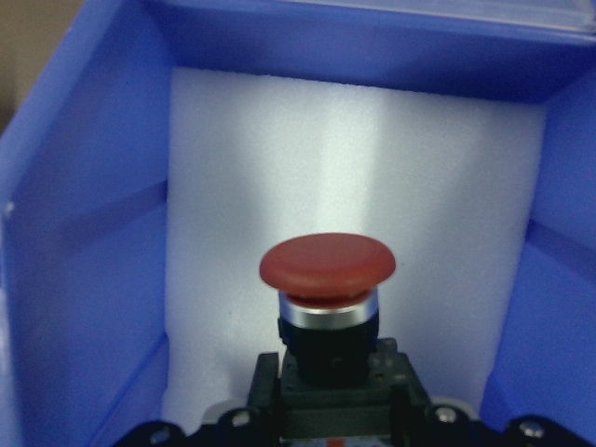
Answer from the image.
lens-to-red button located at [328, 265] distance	12.8 cm
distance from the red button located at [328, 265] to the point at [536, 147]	13.6 cm
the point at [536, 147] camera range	20.3 cm
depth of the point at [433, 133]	20.4 cm
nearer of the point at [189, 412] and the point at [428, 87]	The point at [428, 87]
